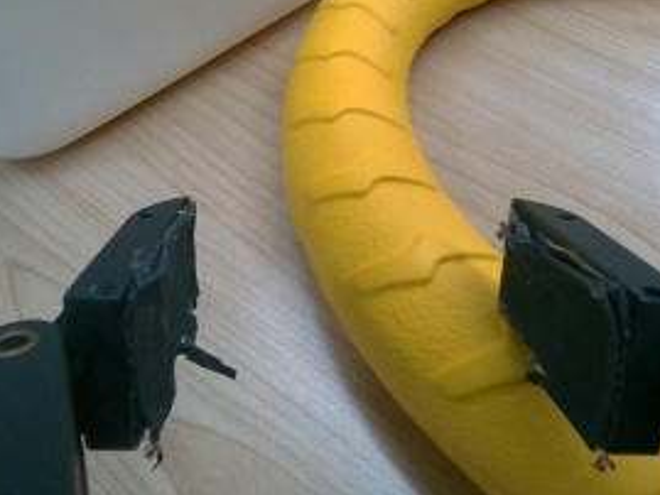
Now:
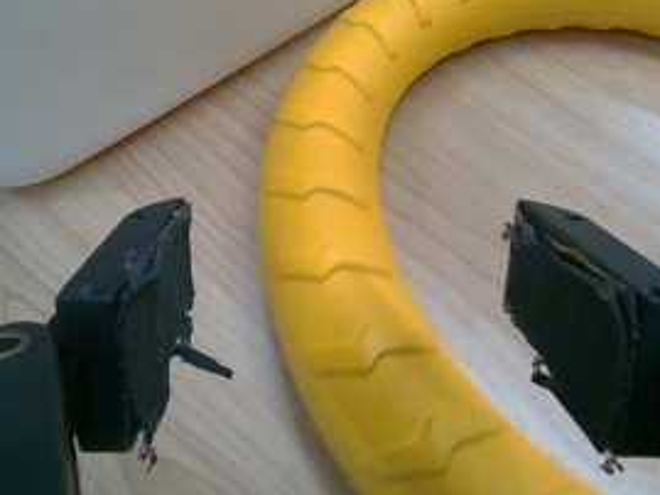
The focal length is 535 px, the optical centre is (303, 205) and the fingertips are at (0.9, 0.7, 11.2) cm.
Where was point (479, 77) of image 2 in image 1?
[498, 29]
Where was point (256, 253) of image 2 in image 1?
[282, 208]
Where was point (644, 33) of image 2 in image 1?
out of view
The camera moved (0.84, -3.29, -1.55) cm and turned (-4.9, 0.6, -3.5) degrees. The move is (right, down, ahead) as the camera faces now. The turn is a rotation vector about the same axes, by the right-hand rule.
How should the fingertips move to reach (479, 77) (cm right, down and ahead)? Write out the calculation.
In image 1: (498, 29)
Lens distortion: small
Without the rotation = (498, 29) rotated by (4.9, -0.6, 3.5) degrees = (510, -10)
Disparity in y = -10 − 77 = -87 px
Pixels from centre = -10 − 205 = -215 px
Depth = (focal length × move down − pixels from centre × move ahead) / disparity = (535 × (-3.29) − (-215) × (-1.55)) / (-87) = (-1760.15 − 333.25) / (-87) = -2093.4 / (-87) = 24.1 cm
Right of the camera = (x − centre x) × depth / focal length = (479 − 303) × 24.1 / 535 = 7.9 cm
Down from the camera = (y − centre y) × depth / focal length = (77 − 205) × 24.1 / 535 = -5.8 cm
From the fingertips = (right, down, depth) − fingertips = (7.9, -5.8, 24.1) − (0.9, 0.7, 11.2) = (7.0, -6.5, 12.9) cm
Between the fingers? no
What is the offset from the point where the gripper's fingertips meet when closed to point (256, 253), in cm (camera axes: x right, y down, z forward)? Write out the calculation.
In image 1: (282, 208)
Lens distortion: small
Without the rotation = (282, 208) rotated by (4.9, -0.6, 3.5) degrees = (278, 161)
Disparity in y = 161 − 253 = -92 px
Pixels from centre = 161 − 205 = -44 px
Depth = (focal length × move down − pixels from centre × move ahead) / disparity = (535 × (-3.29) − (-44) × (-1.55)) / (-92) = (-1760.15 − 68.2) / (-92) = -1828.35 / (-92) = 19.9 cm
Right of the camera = (x − centre x) × depth / focal length = (256 − 303) × 19.9 / 535 = -1.7 cm
Down from the camera = (y − centre y) × depth / focal length = (253 − 205) × 19.9 / 535 = 1.8 cm
From the fingertips = (right, down, depth) − fingertips = (-1.7, 1.8, 19.9) − (0.9, 0.7, 11.2) = (-2.6, 1.1, 8.7) cm
Between the fingers? no
